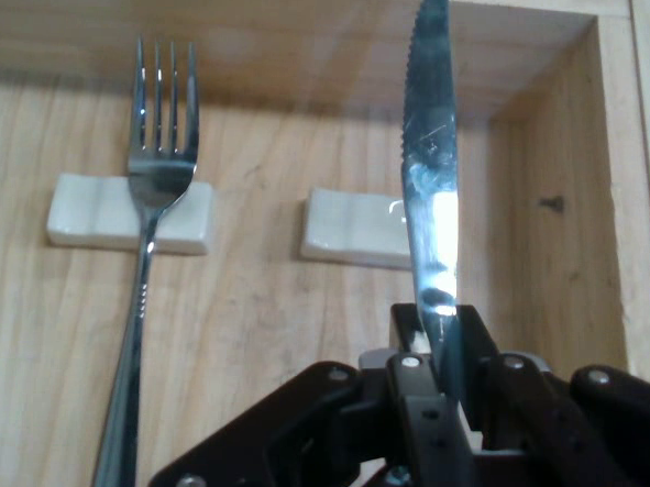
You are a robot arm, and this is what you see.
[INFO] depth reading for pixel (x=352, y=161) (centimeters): 35.1
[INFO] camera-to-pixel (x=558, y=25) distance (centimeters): 29.8
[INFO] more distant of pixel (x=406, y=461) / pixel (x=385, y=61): pixel (x=385, y=61)
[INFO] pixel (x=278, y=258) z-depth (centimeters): 32.9
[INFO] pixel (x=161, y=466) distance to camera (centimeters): 29.0
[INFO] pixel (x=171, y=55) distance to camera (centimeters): 33.0
